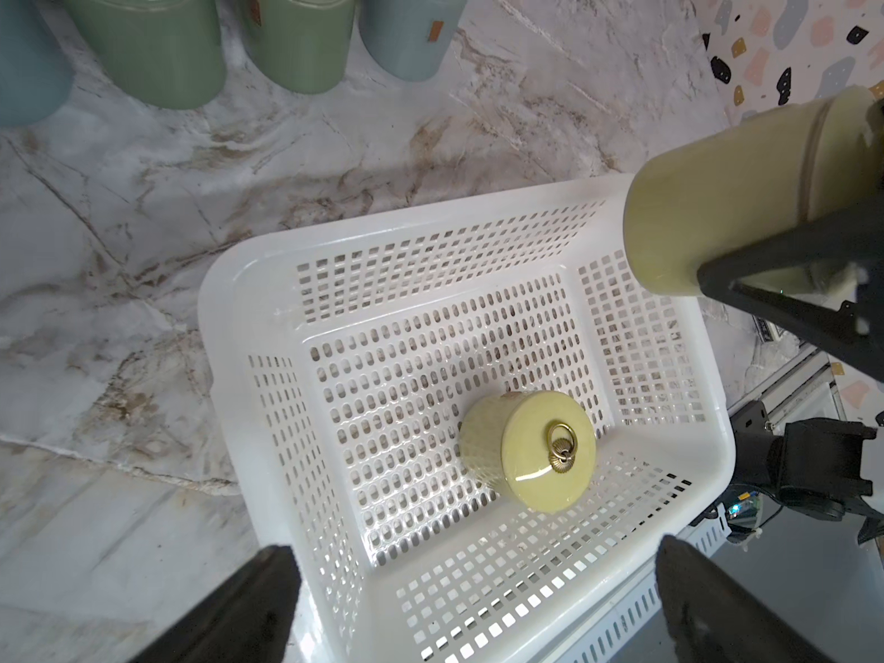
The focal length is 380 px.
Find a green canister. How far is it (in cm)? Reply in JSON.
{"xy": [295, 31], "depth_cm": 25.3}
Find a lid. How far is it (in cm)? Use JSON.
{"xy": [548, 436], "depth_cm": 25.9}
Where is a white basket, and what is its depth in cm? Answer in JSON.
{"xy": [377, 319], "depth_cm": 30.9}
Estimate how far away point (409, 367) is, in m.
0.32
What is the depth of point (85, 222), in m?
0.24
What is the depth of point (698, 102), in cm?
54.2
